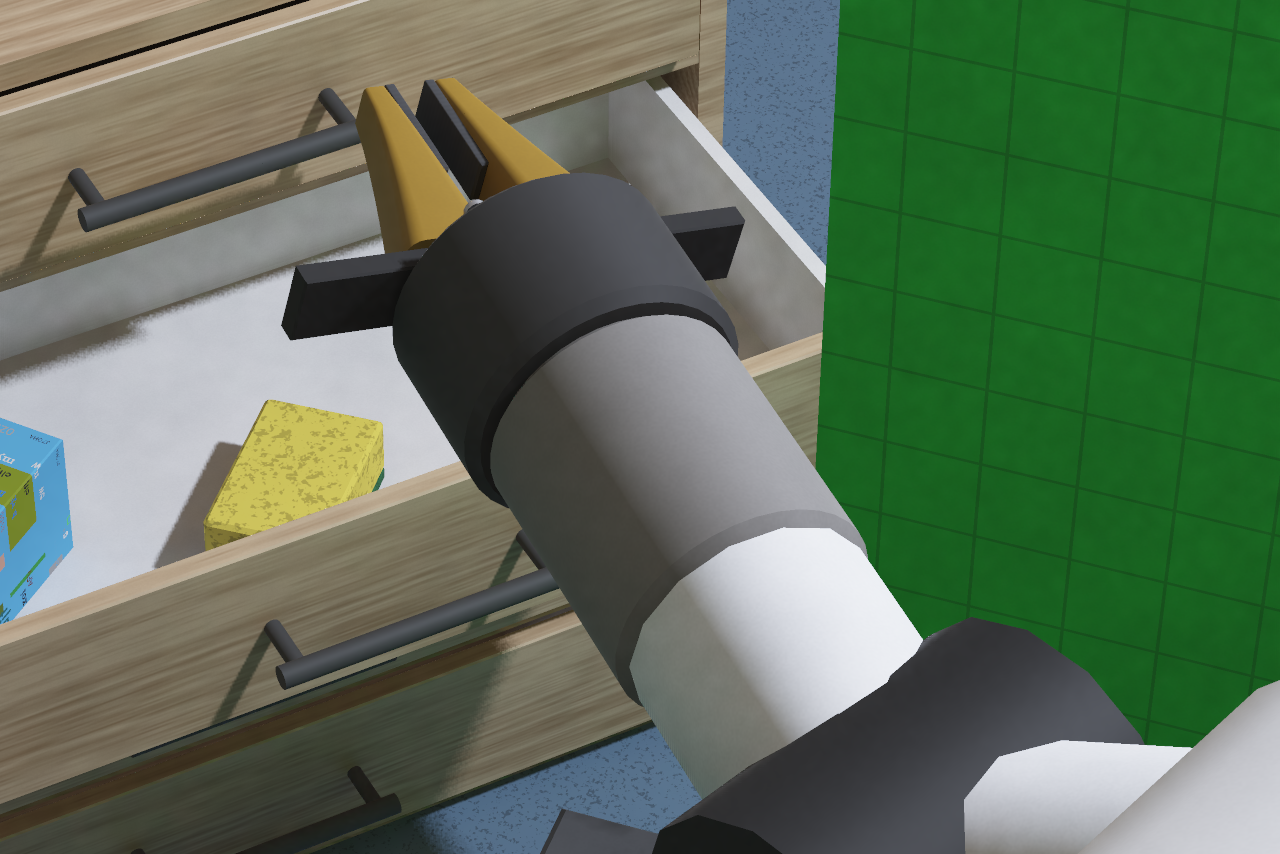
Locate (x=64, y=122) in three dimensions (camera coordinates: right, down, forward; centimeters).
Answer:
(-25.3, -13.4, 205.0)

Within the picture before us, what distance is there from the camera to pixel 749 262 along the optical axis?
7.278 feet

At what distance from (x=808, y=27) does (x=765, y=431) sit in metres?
2.054

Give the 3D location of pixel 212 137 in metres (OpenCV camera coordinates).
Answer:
(-0.192, -0.130, 2.098)

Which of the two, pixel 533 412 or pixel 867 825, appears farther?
pixel 533 412

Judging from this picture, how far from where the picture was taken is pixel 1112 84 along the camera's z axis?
1.448m

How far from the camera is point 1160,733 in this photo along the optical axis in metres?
1.627

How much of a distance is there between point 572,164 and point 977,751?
57.33 inches

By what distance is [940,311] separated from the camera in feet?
5.030

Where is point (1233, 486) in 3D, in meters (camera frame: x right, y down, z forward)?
(0.196, 0.020, 1.540)

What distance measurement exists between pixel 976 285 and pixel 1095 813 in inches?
26.22

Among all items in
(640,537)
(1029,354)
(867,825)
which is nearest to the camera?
(867,825)

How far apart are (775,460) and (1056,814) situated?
0.114m

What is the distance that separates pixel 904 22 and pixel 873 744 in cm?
60.4

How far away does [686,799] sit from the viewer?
2495 millimetres

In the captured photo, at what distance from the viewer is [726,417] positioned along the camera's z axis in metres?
0.953

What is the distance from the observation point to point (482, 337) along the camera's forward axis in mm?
975

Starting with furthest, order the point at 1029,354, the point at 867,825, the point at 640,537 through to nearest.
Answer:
the point at 1029,354, the point at 640,537, the point at 867,825

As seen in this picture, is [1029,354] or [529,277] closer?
[529,277]

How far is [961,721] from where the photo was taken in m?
0.891

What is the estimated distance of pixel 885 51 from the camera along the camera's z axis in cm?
147.0

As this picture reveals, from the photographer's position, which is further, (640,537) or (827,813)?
(640,537)

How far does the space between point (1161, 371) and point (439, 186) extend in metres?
0.543
